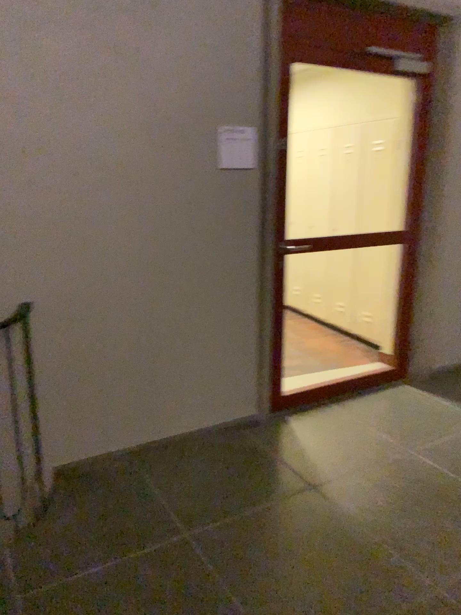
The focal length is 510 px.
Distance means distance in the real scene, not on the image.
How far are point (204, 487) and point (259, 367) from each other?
31.9 inches

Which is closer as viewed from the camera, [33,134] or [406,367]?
[33,134]

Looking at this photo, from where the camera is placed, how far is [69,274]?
7.81 feet

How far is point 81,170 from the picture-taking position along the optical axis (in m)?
2.31

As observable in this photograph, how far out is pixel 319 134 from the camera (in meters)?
4.78

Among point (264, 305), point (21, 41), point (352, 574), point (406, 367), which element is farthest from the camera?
point (406, 367)

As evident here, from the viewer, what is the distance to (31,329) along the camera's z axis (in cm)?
235

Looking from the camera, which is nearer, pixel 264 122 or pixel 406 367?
pixel 264 122

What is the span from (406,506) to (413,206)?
2.00 meters

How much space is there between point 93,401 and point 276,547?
1124 millimetres

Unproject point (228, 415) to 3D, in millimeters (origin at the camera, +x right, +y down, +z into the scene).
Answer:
(-8, 673, 3004)

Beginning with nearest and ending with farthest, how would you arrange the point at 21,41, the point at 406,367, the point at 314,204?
1. the point at 21,41
2. the point at 406,367
3. the point at 314,204

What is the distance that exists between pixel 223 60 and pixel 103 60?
0.61 m

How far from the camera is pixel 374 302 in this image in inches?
172

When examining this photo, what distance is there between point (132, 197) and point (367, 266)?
102 inches

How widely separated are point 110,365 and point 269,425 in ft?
3.46

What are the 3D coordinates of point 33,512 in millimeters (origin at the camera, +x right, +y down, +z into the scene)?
(-904, 973, 2365)

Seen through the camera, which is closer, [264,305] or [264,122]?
[264,122]

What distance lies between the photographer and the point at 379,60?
3035 millimetres

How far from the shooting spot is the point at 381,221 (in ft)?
13.6

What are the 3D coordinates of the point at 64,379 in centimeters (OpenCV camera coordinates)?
(-80, 38, 248)

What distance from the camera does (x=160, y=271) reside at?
2.61m

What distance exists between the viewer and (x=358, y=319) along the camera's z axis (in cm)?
459
